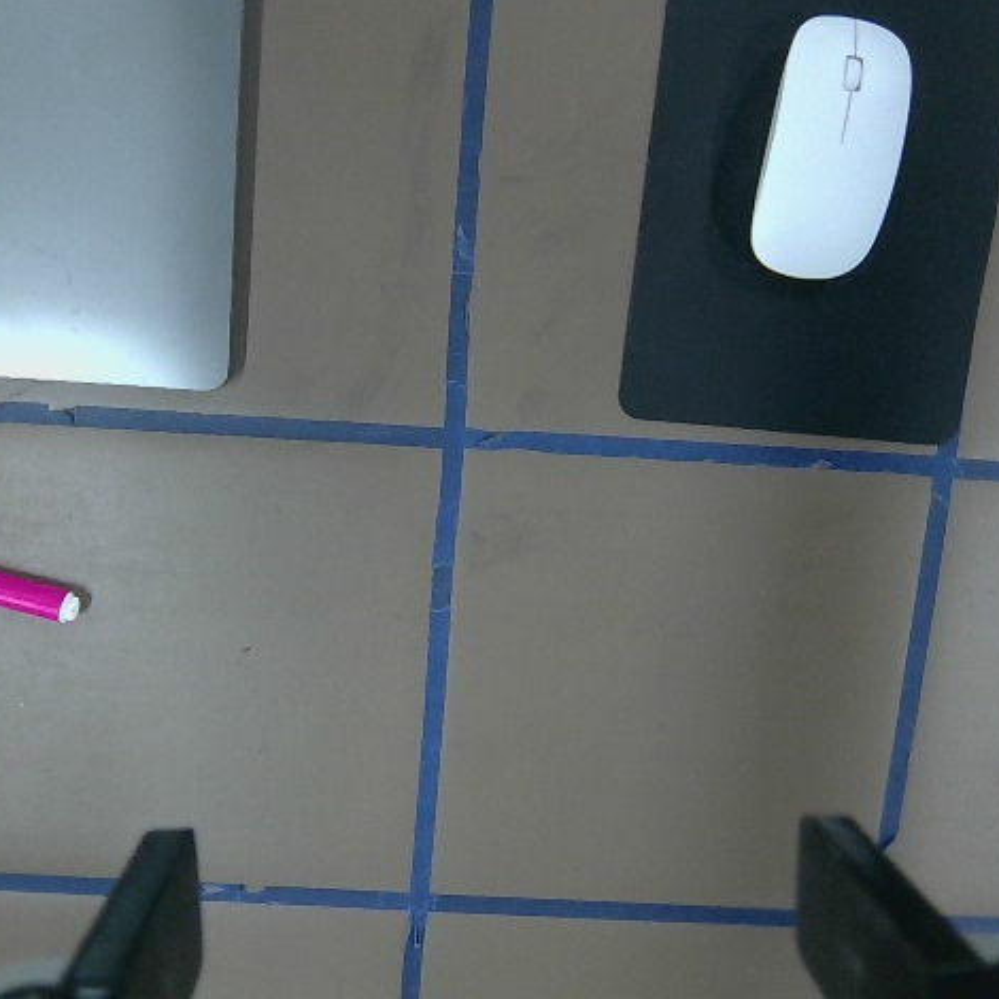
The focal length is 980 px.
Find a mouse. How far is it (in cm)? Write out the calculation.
Location: (842, 111)
Opposite edges: (804, 280), (862, 20)
Size in the image = √((862 − 804)² + (280 − 20)²) = 266 px
Physical size ≈ 11.2 cm
Distance from the camera = focal length × physical size ÷ size in the image = 980 × 11.2 ÷ 266 = 41.3 cm
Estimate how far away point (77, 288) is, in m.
0.45
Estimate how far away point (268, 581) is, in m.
0.48
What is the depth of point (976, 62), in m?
0.45
